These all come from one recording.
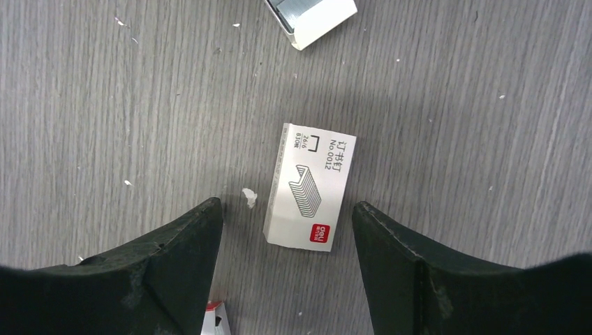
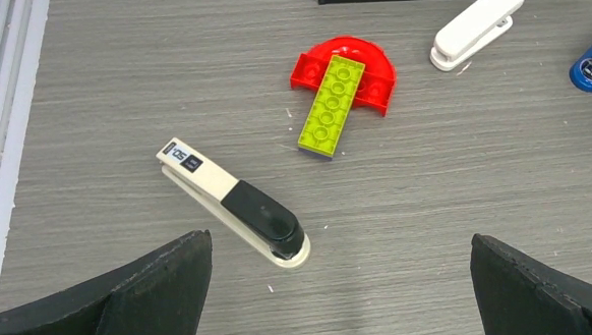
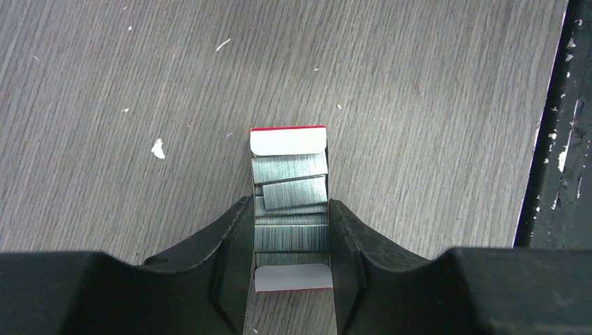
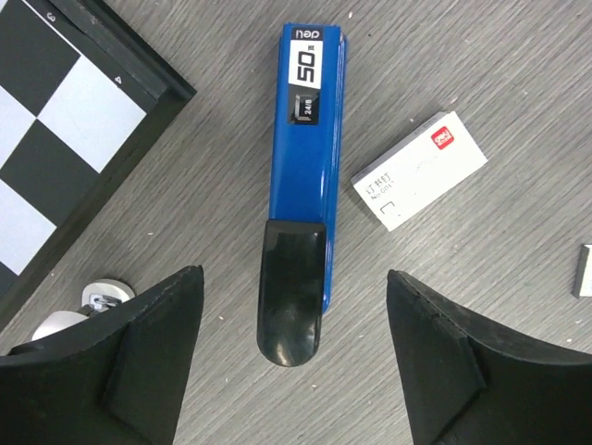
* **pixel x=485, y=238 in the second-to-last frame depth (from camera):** 15.4 centimeters
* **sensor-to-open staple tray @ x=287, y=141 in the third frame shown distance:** 14.1 centimeters
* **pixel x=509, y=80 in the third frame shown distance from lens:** 16.1 centimeters
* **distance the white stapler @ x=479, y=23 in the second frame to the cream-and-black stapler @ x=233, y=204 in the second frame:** 28.1 centimeters
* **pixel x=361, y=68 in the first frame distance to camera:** 14.3 centimeters
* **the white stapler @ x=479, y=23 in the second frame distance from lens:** 40.2 centimeters
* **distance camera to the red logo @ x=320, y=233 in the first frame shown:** 13.6 centimeters
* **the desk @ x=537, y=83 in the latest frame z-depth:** 18.7 centimeters
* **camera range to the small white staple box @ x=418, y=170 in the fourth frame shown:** 18.6 centimeters
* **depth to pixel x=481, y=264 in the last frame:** 21.3 centimeters
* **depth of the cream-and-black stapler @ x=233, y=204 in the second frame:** 33.8 centimeters
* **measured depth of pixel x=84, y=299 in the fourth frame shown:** 22.9 centimeters
